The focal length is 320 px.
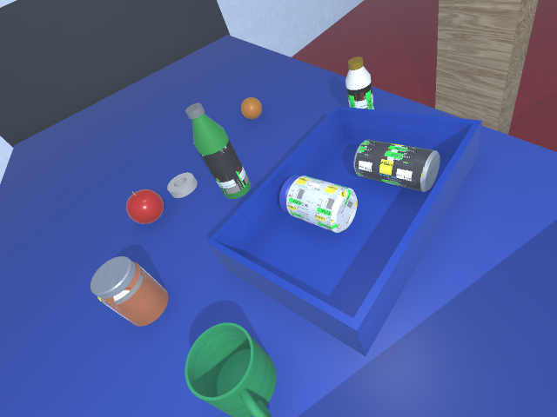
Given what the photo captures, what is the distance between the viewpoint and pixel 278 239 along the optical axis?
0.55m

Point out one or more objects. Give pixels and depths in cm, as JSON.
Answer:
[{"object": "jar", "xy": [130, 291], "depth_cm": 45.4}, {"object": "ball", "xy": [251, 108], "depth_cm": 83.4}, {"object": "bottle", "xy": [359, 85], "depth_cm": 65.8}]

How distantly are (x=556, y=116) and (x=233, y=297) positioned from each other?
2.03 metres

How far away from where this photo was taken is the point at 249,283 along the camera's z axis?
19.74 inches

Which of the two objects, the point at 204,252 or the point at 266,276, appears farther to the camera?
the point at 204,252

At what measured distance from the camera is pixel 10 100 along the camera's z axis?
1311 millimetres

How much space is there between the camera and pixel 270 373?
377mm

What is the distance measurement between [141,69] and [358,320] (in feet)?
5.05

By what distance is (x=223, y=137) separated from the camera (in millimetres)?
579

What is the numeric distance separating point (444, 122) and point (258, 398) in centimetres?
48.2

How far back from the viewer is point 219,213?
0.65m

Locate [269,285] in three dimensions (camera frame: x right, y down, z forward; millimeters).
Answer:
(-12, 103, 426)

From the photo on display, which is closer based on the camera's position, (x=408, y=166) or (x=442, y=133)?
(x=408, y=166)

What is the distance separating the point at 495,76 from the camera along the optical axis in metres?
1.47

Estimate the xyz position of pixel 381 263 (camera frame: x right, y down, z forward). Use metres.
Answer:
(0.147, 0.079, 0.453)

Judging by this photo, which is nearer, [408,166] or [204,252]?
[408,166]

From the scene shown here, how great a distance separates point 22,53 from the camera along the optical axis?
4.108ft

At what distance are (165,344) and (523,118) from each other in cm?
208.6
